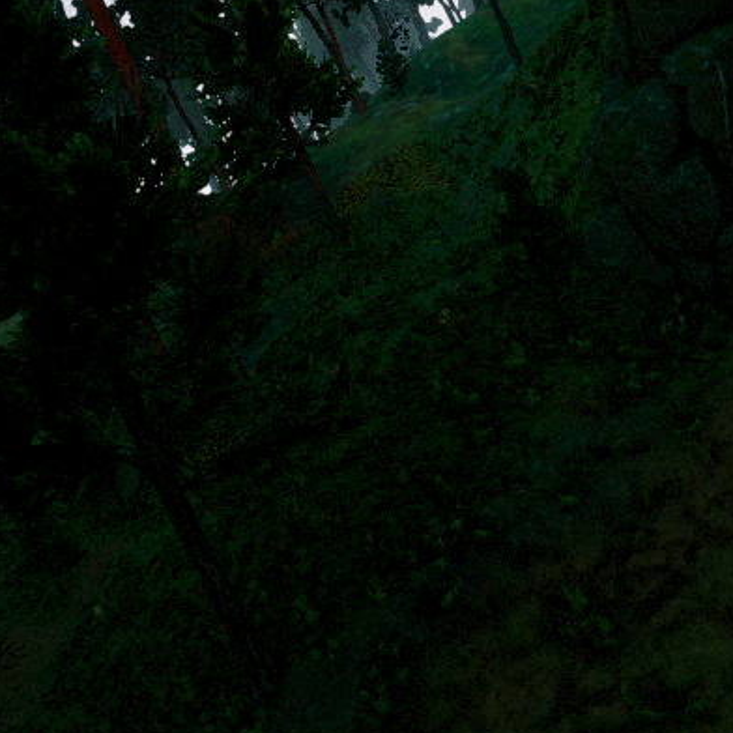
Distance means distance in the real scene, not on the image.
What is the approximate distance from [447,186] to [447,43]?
3781cm

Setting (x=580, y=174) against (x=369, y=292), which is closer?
(x=580, y=174)

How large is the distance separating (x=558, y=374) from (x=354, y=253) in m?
17.2

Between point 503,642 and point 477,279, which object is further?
point 477,279

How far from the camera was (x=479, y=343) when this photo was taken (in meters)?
14.2

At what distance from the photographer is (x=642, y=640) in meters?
7.62

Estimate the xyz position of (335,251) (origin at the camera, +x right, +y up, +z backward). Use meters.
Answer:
(-1.59, 5.93, -29.44)

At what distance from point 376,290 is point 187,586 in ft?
39.9

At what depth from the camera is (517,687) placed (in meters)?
7.99

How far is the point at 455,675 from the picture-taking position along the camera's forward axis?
8.57m

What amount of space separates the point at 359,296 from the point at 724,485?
15.2 metres

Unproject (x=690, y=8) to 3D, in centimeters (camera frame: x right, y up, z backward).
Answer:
(701, 779, -1249)

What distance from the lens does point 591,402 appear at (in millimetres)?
11224

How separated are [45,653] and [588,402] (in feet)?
54.8

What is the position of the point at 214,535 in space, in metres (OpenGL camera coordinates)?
(-3.85, -4.08, -15.45)

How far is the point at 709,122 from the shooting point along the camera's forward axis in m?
11.6

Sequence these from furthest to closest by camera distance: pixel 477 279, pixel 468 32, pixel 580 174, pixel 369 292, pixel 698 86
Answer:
pixel 468 32 > pixel 369 292 > pixel 477 279 > pixel 580 174 > pixel 698 86

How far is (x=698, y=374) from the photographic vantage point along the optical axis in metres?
10.9

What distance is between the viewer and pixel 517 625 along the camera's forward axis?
869 cm

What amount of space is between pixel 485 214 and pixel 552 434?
1527cm

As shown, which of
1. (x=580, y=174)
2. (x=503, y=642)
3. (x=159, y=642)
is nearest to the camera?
(x=503, y=642)

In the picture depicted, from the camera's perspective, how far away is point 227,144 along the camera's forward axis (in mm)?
26553
